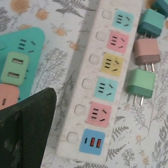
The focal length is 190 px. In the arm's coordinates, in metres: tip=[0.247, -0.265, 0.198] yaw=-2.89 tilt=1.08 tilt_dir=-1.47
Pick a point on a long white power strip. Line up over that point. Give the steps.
Long white power strip: pixel (86, 97)
Where the gripper would land: (88, 98)
Error right in the image: about -0.004 m
Error up in the image: about 0.002 m
Image right, in the arm's axes = (cos(yaw), sin(yaw)) = (cos(-2.89), sin(-2.89)) = (-0.969, -0.249)
Image up, in the arm's axes = (-sin(yaw), cos(yaw)) = (0.249, -0.969)
Move = error right * image right + error up * image up = -0.004 * (-0.969, -0.249) + 0.002 * (0.249, -0.969) = (0.004, -0.001) m
Goal = tip + move = (0.247, -0.265) + (0.004, -0.001) = (0.251, -0.266) m
Distance to move = sqrt(0.004^2 + (-0.001)^2) = 0.004 m
Already lined up (within 0.02 m)? 0.004 < 0.02, so yes
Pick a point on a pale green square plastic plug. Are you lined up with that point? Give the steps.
Pale green square plastic plug: pixel (14, 68)
Where the gripper would land: (88, 98)
Error right in the image: about -0.100 m
Error up in the image: about 0.034 m
Image right, in the arm's axes = (cos(yaw), sin(yaw)) = (cos(-2.89), sin(-2.89)) = (-0.969, -0.249)
Image up, in the arm's axes = (-sin(yaw), cos(yaw)) = (0.249, -0.969)
Move = error right * image right + error up * image up = -0.100 * (-0.969, -0.249) + 0.034 * (0.249, -0.969) = (0.105, -0.008) m
Goal = tip + move = (0.247, -0.265) + (0.105, -0.008) = (0.352, -0.273) m
Distance to move = sqrt(0.105^2 + (-0.008)^2) = 0.105 m
Lined up (within 0.02 m)? 0.105 >= 0.02, so no
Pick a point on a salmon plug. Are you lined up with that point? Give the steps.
Salmon plug: pixel (3, 97)
Where the gripper would land: (88, 98)
Error right in the image: about -0.109 m
Error up in the image: about -0.001 m
Image right, in the arm's axes = (cos(yaw), sin(yaw)) = (cos(-2.89), sin(-2.89)) = (-0.969, -0.249)
Image up, in the arm's axes = (-sin(yaw), cos(yaw)) = (0.249, -0.969)
Move = error right * image right + error up * image up = -0.109 * (-0.969, -0.249) + (-0.001) * (0.249, -0.969) = (0.105, 0.028) m
Goal = tip + move = (0.247, -0.265) + (0.105, 0.028) = (0.352, -0.237) m
Distance to move = sqrt(0.105^2 + 0.028^2) = 0.109 m
Lined up (within 0.02 m)? 0.109 >= 0.02, so no
